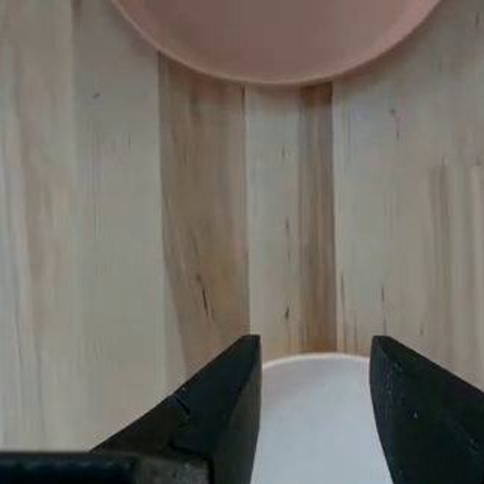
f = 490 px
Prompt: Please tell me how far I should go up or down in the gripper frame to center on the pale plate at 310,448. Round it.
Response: Down: 0.11 m.

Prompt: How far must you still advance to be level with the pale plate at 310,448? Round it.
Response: Roughly 0.11 m.

